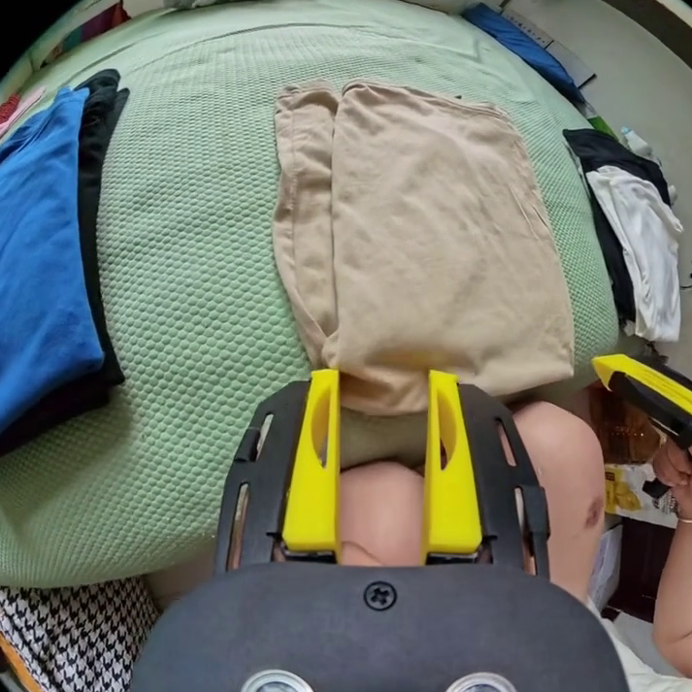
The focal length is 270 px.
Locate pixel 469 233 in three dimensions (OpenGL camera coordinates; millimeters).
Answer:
(126, 124, -260)

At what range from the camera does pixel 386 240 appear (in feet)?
0.774

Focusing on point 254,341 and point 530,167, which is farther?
point 530,167

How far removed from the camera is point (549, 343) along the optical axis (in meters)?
0.250

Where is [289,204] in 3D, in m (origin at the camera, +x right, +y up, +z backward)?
(-0.053, 0.127, -0.230)

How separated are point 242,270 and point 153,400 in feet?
0.405

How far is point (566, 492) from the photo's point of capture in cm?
16.2

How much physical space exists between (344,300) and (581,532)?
1.029ft

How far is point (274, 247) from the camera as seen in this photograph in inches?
8.64

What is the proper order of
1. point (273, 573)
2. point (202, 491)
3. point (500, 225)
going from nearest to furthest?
point (273, 573)
point (202, 491)
point (500, 225)

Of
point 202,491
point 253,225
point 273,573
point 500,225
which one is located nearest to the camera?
point 273,573

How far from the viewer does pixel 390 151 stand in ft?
0.874

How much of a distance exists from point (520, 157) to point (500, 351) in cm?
31.1

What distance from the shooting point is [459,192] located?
0.897ft

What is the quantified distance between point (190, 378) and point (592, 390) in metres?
1.494

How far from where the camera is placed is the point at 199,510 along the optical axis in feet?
0.589

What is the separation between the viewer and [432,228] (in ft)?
0.823

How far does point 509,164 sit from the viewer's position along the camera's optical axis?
11.82 inches

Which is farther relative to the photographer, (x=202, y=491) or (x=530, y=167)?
(x=530, y=167)

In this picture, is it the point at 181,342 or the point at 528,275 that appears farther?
the point at 528,275

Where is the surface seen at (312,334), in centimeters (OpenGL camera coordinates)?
(-2.6, 0.9, -20.8)

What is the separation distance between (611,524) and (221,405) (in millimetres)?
2107

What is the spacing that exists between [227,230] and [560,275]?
1.228ft
